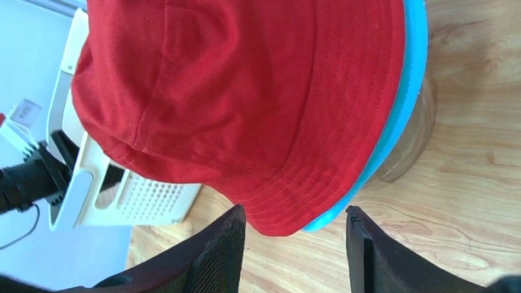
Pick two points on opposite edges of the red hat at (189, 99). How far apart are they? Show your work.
Physical size ~ 18.0 cm
Edge pixels: (73, 99), (394, 99)
Apparent size = 394 - 73 = 321 px
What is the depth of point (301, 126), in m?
0.212
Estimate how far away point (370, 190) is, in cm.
36.6
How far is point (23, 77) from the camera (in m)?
0.740
